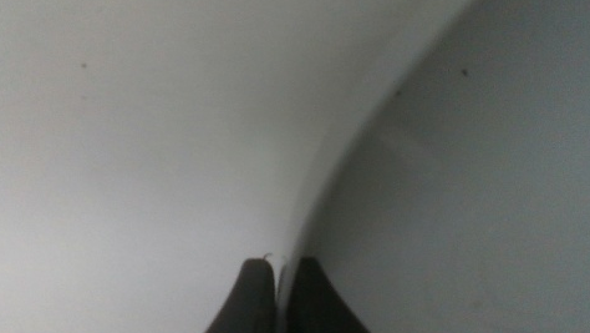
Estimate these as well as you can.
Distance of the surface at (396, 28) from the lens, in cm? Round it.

~12 centimetres.

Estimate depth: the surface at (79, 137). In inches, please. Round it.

~5 inches.

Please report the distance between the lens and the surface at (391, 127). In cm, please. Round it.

~12 centimetres.

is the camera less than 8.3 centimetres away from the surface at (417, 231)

Nope.

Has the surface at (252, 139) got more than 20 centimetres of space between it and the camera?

Nope.

